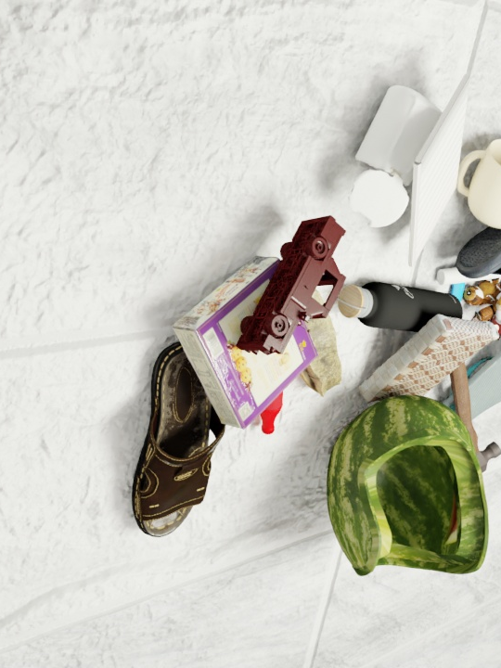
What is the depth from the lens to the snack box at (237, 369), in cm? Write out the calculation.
Edge pixels: (219, 285), (277, 396)
Actual span across the line of sight ≈ 14.4 cm
Span in pixels = √((277 − 219)² + (396 − 285)²) = 125 px
Focal length ≈ 850 px
Distance from the camera = focal length × actual span / span in pixels = 850 × 14.4 / 125 = 97.9 cm
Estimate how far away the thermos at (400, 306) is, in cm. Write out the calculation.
Edge pixels: (338, 299), (462, 316)
Actual span across the line of sight ≈ 17.1 cm
Span in pixels = √((462 − 338)² + (316 − 299)²) = 125 px
Distance from the camera = focal length × actual span / span in pixels = 850 × 17.1 / 125 = 116.3 cm
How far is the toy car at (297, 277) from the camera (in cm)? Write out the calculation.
Edge pixels: (333, 217), (259, 353)
Actual span across the line of sight ≈ 17.1 cm
Span in pixels = √((333 − 259)² + (353 − 217)²) = 155 px
Distance from the camera = focal length × actual span / span in pixels = 850 × 17.1 / 155 = 93.8 cm
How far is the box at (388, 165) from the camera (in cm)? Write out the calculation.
Edge pixels: (414, 89), (368, 222)
Actual span across the line of sight ≈ 16.6 cm
Span in pixels = √((414 − 368)² + (222 − 89)²) = 141 px
Distance from the camera = focal length × actual span / span in pixels = 850 × 16.6 / 141 = 100.1 cm
